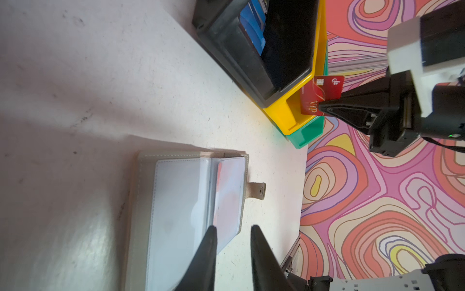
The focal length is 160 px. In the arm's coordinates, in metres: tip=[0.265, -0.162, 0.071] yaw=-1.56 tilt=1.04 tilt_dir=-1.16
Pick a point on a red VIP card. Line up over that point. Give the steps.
Red VIP card: at (319, 92)
Going straight down, the gripper lands at: (171, 210)
Offset right in the image ≈ 0.204 m
Offset up in the image ≈ 0.101 m
Image right, in the arm's axes = (cos(yaw), sin(yaw)) = (cos(-1.56), sin(-1.56)) = (0.011, -1.000)
Image up, in the arm's axes = (-sin(yaw), cos(yaw)) = (1.000, 0.011)
Move = offset right · image right + offset up · image up = 0.204 · (0.011, -1.000) + 0.101 · (1.000, 0.011) = (0.103, -0.203) m
Target = tip + move = (0.265, -0.162) + (0.103, -0.203) = (0.368, -0.365) m
Distance to move = √(0.103² + (-0.203)²) = 0.228 m
Already lined up (within 0.02 m)? 0.228 ≥ 0.02, so no
